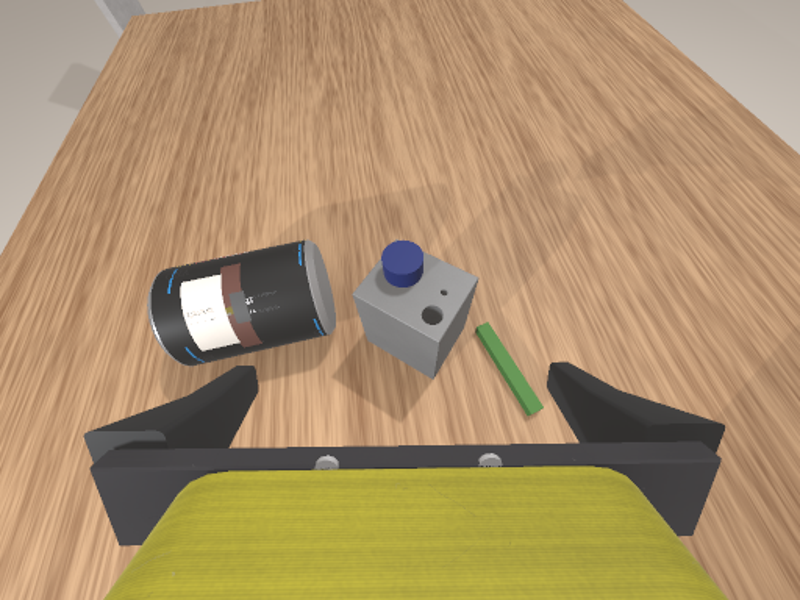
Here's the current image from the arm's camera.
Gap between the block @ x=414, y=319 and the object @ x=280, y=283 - 2.2 centimeters
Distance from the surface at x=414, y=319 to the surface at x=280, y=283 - 9.2 centimeters
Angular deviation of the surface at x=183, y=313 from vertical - 60°
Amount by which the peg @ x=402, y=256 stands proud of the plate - 1.5 centimeters
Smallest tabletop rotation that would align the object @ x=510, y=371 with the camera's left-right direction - 66°
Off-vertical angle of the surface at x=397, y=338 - 0°
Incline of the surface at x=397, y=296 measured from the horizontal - 1°
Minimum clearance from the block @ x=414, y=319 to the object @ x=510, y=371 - 0.9 centimeters
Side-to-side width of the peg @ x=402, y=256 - 2.5 centimeters
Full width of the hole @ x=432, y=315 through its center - 1.3 centimeters
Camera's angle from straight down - 29°
